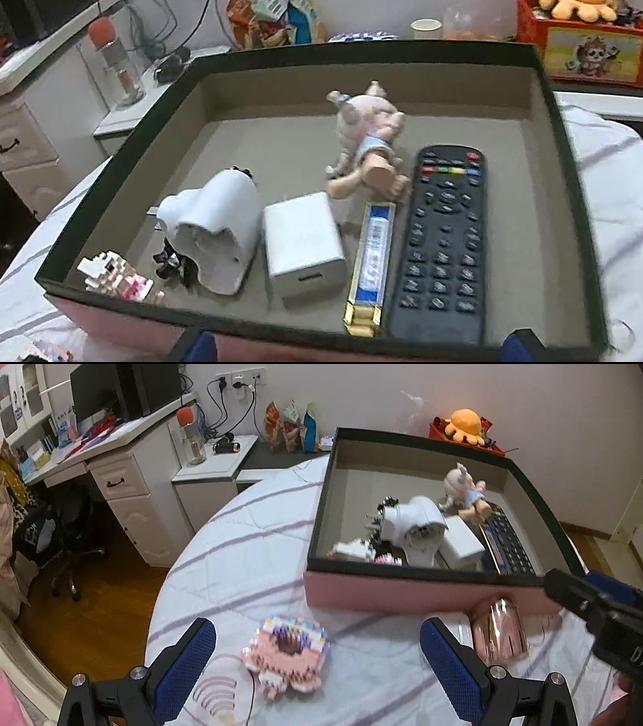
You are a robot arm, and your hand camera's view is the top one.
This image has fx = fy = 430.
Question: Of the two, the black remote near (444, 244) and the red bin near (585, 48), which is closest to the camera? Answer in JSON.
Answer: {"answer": "black remote"}

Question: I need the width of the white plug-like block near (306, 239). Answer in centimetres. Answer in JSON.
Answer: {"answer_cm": 3.9}

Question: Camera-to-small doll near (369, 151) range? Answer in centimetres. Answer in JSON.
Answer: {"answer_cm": 23.4}

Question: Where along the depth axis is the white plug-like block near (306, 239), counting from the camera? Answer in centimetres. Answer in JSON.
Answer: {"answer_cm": 22.2}

